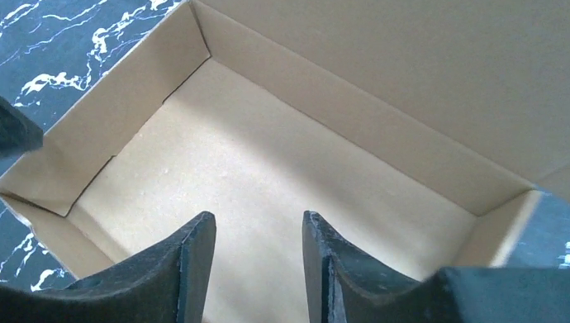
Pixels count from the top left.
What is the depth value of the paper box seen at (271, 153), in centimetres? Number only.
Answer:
27.5
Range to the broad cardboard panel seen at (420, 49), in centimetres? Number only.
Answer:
16.1
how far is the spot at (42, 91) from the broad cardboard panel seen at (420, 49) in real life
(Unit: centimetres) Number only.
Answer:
32.2
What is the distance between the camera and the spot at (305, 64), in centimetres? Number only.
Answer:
23.2
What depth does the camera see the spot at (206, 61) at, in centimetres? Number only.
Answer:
31.6
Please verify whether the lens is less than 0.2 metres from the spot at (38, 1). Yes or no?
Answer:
No
